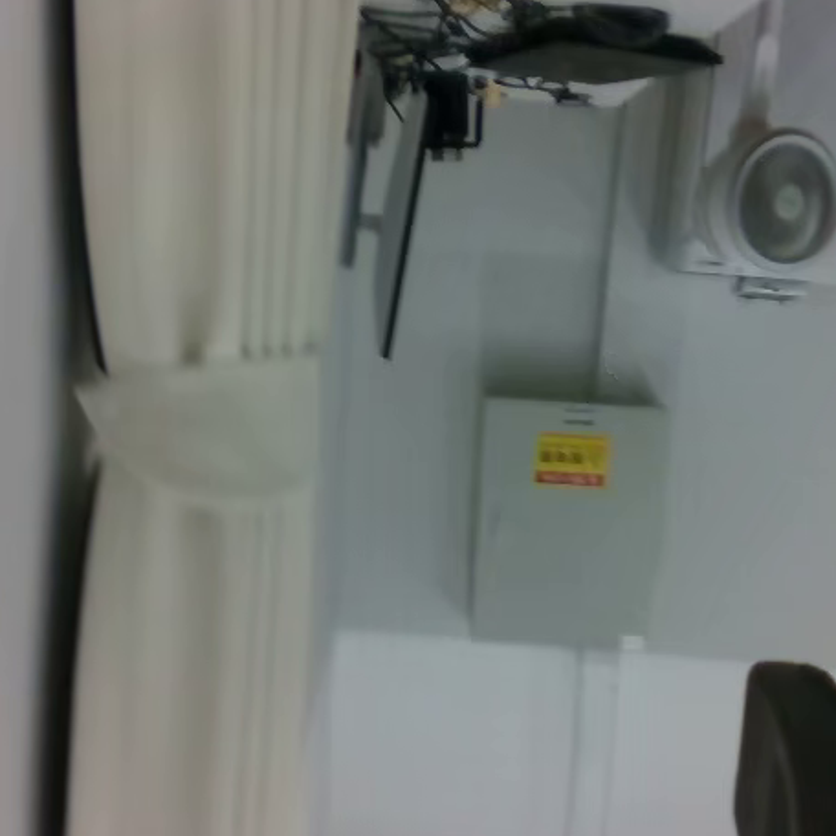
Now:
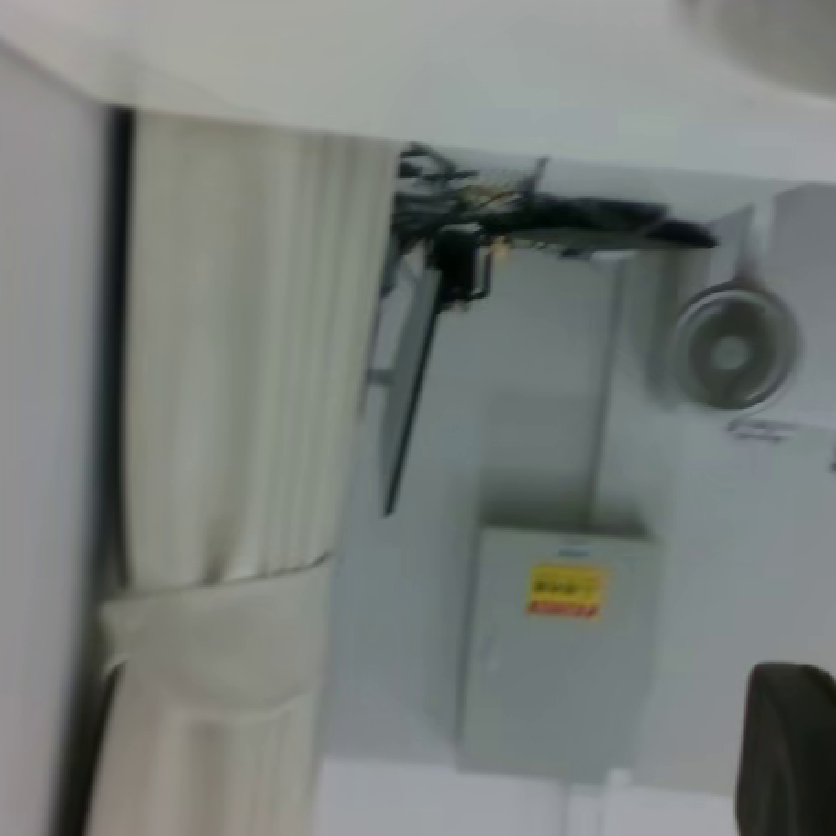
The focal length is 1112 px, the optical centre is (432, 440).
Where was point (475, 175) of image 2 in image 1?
out of view
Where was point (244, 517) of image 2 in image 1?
[221, 289]
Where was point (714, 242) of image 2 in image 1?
[719, 60]
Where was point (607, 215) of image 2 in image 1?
[605, 28]
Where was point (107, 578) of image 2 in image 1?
[82, 368]
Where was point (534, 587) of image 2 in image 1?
[540, 457]
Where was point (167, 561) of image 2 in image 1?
[142, 339]
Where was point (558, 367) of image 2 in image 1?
[558, 231]
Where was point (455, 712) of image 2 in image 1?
[465, 585]
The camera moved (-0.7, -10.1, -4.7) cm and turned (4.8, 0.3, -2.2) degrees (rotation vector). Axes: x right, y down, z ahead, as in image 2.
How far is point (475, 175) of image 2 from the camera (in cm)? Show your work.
Same point in image 1: out of view, so can't triangulate
Depth by eye ≈ 152.0 cm
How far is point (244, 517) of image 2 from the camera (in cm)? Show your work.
Same point in image 1: (221, 289)
Lens distortion: small
With the camera's turn undone = (221, 289) rotated by (-4.8, -0.3, 2.2) degrees = (221, 375)
Disparity in y = 375 - 517 = -142 px
Pixels from centre = 375 - 440 = -65 px
Depth = (focal length · move down - pixels from centre · move ahead) / disparity = (1112 · (-10.1) - (-65) · (-4.7)) / (-142) = (-11231.2 - 305.5) / (-142) = -11536.7 / (-142) = 81.2 cm
